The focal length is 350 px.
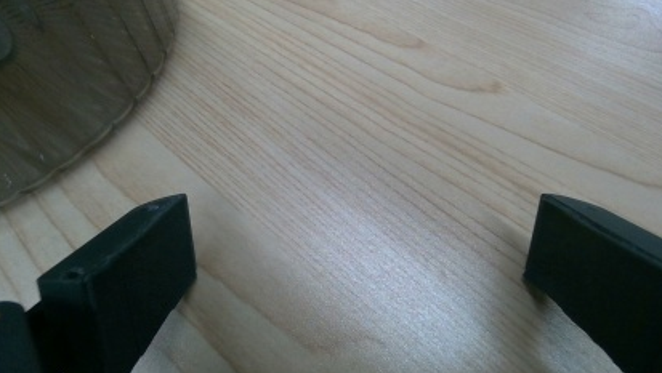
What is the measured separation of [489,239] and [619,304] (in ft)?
0.125

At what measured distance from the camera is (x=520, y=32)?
13.8 centimetres

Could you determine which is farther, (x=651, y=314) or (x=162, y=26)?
(x=162, y=26)

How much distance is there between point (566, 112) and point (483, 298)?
0.074 meters

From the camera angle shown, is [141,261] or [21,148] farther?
[21,148]

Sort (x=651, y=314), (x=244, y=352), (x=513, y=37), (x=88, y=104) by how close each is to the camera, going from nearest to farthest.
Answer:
(x=651, y=314)
(x=244, y=352)
(x=88, y=104)
(x=513, y=37)

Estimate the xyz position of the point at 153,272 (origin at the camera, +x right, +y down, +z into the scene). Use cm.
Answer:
(-3.5, 1.7, 6.8)

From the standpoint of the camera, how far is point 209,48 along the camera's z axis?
5.28 inches

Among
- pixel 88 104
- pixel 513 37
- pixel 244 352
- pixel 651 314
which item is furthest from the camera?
pixel 513 37

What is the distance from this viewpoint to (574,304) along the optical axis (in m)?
0.071

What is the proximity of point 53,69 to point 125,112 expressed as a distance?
2.5cm

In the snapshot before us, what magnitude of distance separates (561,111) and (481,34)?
0.043 metres

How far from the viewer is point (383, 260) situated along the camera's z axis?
0.316ft

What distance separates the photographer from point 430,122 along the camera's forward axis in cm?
11.7

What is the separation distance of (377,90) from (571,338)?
0.093m

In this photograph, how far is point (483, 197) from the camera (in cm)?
10.5

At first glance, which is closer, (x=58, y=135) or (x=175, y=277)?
(x=175, y=277)

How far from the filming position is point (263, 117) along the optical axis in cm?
11.9

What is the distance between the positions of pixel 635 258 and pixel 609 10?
0.137 m

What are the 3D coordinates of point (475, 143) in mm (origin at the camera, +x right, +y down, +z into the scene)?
(47, -14, 114)

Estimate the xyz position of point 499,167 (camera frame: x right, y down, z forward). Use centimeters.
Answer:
(5.3, -0.6, 10.9)

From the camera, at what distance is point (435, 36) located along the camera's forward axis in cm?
13.7

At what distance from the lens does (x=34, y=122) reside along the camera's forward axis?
9.7cm
